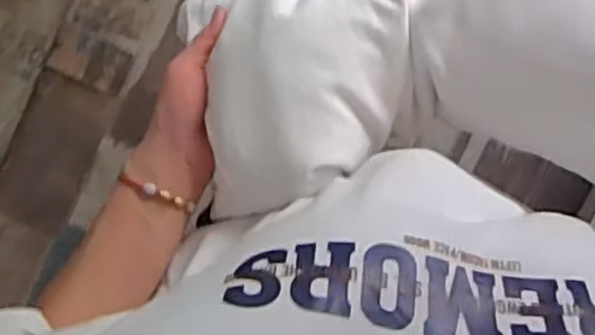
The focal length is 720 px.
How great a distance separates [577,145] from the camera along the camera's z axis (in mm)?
530

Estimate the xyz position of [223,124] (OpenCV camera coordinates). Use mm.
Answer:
(-51, -31, 504)

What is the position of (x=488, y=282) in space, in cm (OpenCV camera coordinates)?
(7.8, 4.7, 29.9)

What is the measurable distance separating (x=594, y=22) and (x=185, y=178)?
0.31m

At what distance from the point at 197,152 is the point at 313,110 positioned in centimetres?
9.0

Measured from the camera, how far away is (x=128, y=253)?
0.50m

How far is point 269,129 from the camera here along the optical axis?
0.49 metres

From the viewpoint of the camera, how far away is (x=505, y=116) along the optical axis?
53.0 cm

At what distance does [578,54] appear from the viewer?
505mm

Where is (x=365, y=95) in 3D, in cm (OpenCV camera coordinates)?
(5.0, -5.3, 52.4)

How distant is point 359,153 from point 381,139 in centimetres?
3.3

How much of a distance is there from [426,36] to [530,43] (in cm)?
7.4

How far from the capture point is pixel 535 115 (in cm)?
52.7

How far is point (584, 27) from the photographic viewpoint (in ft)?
1.63

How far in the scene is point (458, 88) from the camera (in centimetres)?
52.3

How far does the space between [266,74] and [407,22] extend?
4.40 inches

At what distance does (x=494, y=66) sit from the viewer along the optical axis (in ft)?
1.70

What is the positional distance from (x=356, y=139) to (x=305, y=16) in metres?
0.10
